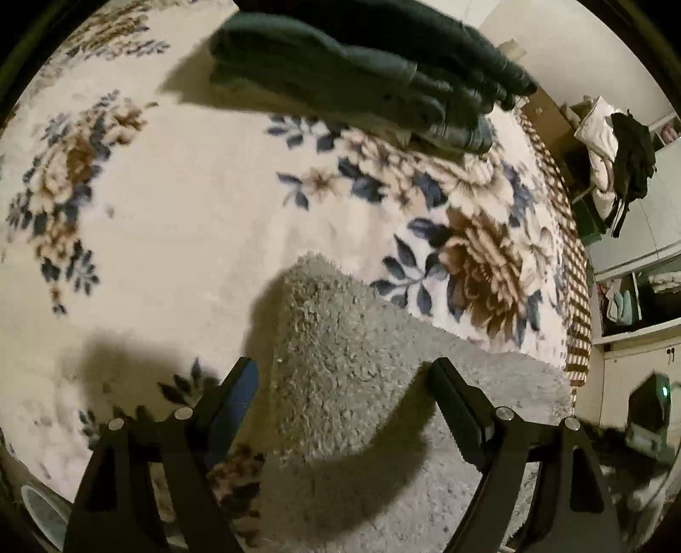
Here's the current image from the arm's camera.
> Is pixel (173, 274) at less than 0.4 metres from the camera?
yes
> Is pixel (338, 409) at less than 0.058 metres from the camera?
no
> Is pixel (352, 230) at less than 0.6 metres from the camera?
yes
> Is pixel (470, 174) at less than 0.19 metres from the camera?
no
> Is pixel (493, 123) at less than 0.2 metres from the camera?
no
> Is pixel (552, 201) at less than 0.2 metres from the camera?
no
